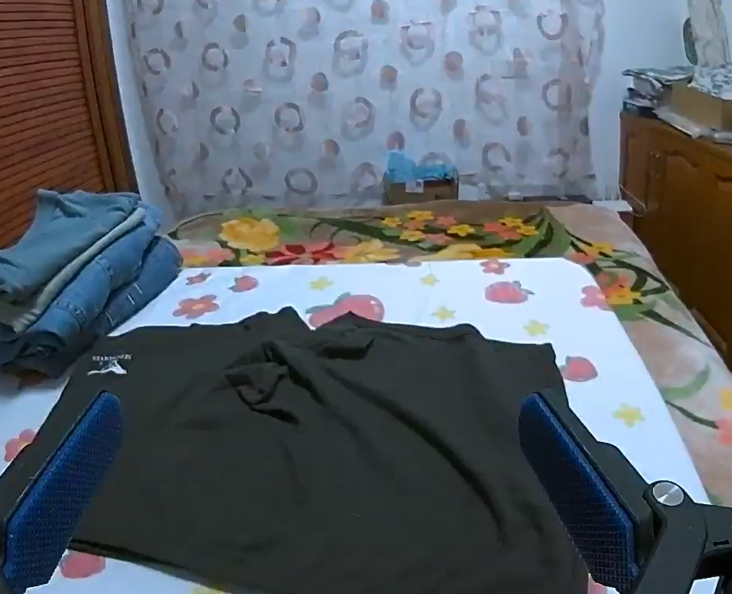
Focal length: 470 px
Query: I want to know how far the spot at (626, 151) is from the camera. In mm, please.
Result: ~1910 millimetres
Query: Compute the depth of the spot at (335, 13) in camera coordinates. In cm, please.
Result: ~185.7 centimetres
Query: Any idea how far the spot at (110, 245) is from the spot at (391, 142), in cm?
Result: ~170.7 centimetres
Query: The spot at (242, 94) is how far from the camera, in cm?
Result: ~201.0 centimetres
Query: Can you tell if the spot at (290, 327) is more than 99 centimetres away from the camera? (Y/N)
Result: N
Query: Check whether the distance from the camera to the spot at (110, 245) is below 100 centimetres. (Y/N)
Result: Y
